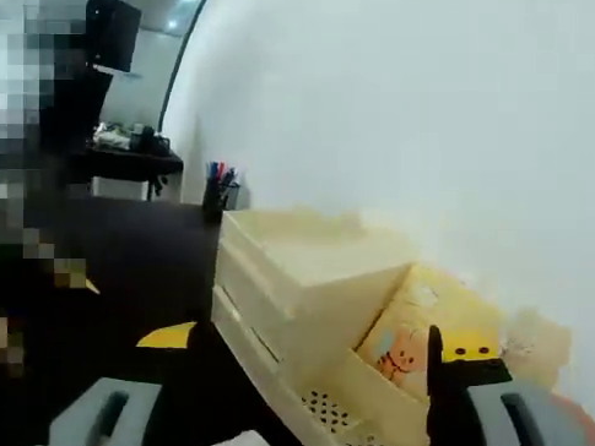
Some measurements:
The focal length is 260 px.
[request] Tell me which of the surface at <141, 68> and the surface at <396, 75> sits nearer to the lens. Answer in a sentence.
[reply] Comparing the surface at <141, 68> with the surface at <396, 75>, the nearer to the camera is the surface at <396, 75>.
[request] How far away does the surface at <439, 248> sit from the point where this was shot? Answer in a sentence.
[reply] The distance between the lens and the surface at <439, 248> is 11.1 inches.
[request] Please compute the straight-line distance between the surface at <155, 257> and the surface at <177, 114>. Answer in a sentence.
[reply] The segment joining the surface at <155, 257> and the surface at <177, 114> has a length of 57.5 inches.
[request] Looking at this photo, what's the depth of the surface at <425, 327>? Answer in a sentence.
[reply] The surface at <425, 327> has a depth from the camera of 8.2 inches.
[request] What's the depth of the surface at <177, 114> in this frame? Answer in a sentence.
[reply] Relative to the camera, the surface at <177, 114> sits at a depth of 58.7 inches.
